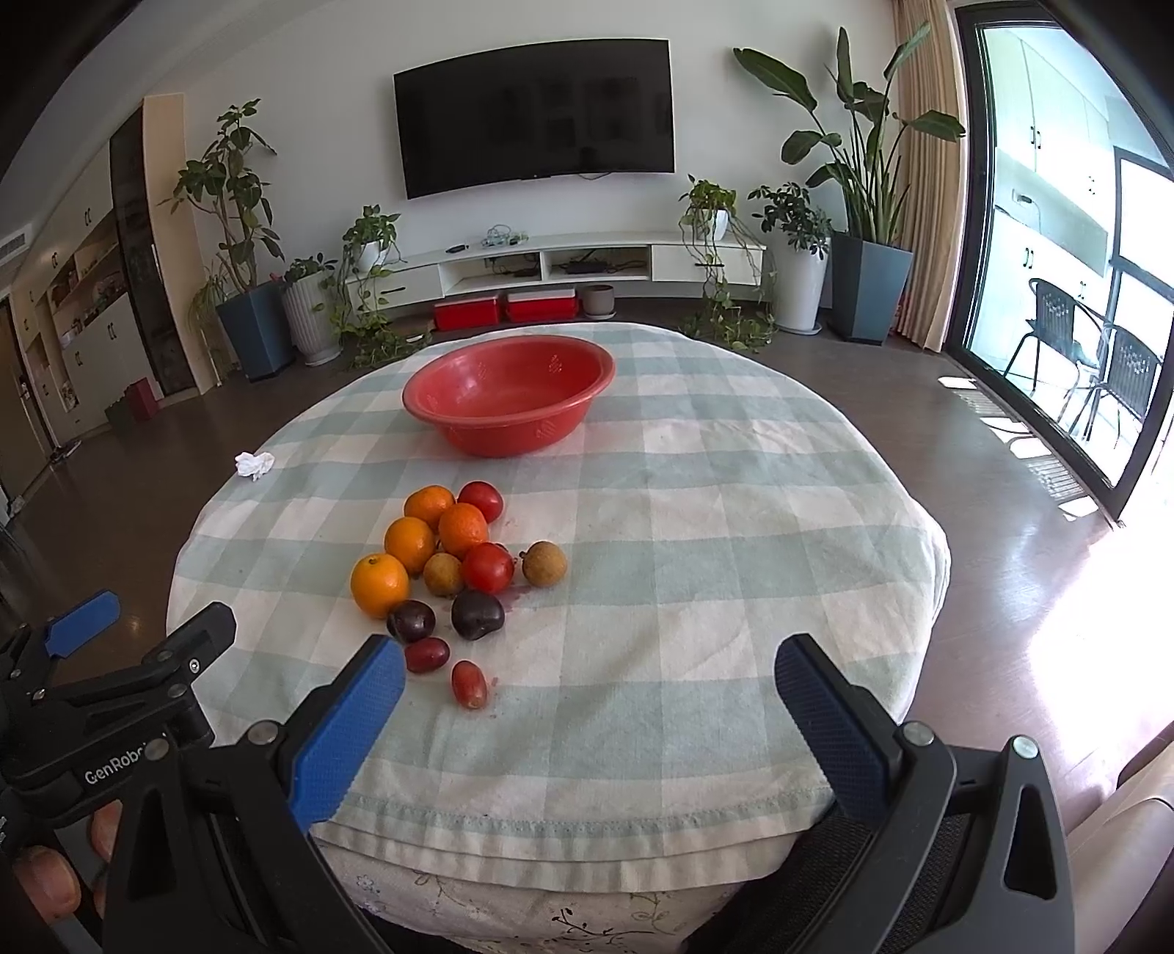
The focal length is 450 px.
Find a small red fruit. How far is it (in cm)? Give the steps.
Pixel: (483, 494)
Opposite edges: (465, 486), (501, 513)
Size in pixels = sqrt((501 - 465)**2 + (513 - 486)**2) = 45 px
Actual size ~ 3.3 cm
Depth = focal length * actual size / size in pixels = 450 * 3.3 / 45 = 33.0 cm
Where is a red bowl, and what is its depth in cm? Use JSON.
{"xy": [503, 395], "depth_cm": 47.1}
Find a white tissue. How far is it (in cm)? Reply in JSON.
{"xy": [250, 465], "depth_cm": 38.3}
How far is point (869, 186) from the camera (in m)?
1.377
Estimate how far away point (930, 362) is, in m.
1.762
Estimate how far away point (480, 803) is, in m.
0.172
